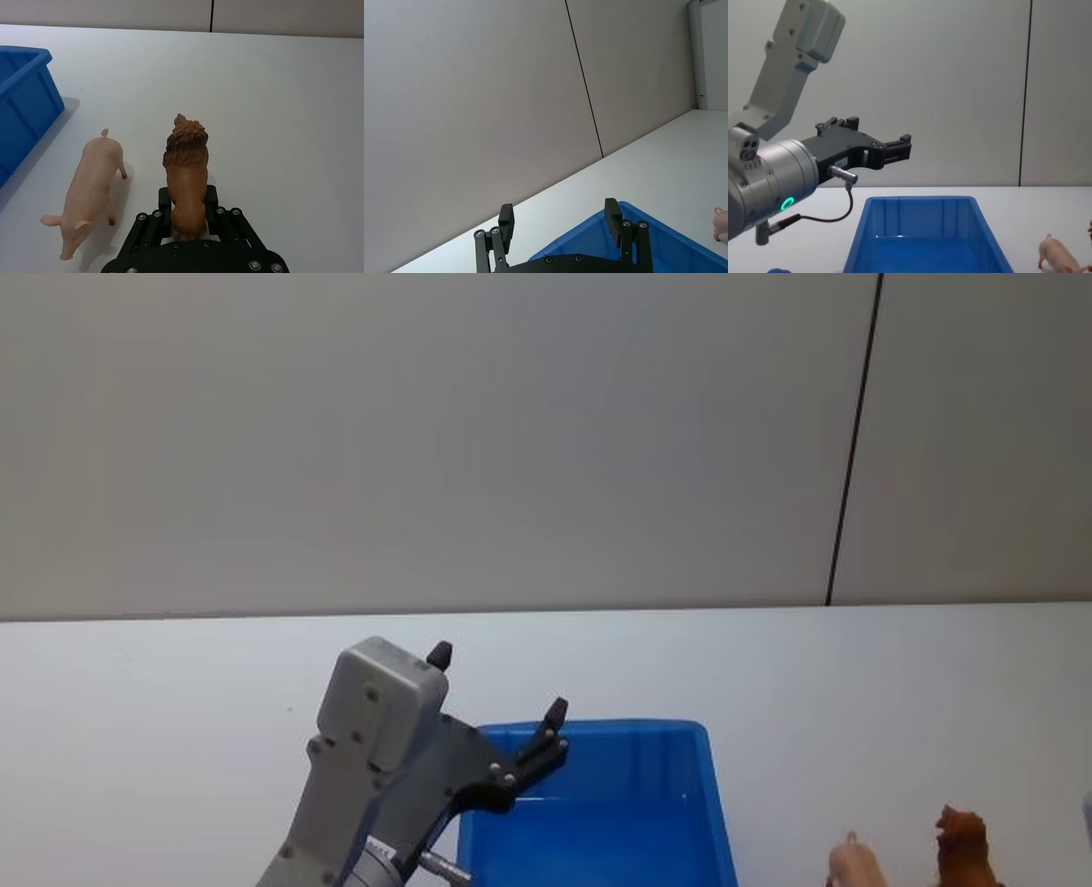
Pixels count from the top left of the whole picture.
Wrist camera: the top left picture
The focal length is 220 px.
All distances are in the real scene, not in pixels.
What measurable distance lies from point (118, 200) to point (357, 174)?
22.1 centimetres

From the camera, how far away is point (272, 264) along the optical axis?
9.7cm

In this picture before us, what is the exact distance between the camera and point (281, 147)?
234mm

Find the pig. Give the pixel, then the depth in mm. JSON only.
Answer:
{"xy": [94, 185], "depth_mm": 154}

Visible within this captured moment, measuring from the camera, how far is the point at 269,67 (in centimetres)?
34.6

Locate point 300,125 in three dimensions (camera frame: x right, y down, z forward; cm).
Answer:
(13.8, -1.4, 25.8)

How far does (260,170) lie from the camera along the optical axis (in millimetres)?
214

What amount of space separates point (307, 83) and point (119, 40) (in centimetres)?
33.1

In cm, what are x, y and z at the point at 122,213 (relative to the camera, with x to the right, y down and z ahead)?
(-4.9, 6.4, 18.7)

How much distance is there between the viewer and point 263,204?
0.623 feet

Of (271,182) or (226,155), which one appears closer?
(271,182)

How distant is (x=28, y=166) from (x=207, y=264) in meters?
0.206

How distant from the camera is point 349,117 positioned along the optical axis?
264 mm

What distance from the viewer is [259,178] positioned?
208 millimetres

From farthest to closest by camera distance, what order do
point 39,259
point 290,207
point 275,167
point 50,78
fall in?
point 50,78 > point 275,167 > point 290,207 > point 39,259

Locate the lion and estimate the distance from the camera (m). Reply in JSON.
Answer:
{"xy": [186, 165], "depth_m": 0.155}

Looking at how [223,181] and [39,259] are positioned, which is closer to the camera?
[39,259]

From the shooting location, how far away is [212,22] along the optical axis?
0.438m

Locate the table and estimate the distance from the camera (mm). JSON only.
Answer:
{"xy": [284, 114], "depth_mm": 270}

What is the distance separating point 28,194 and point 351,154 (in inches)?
12.35
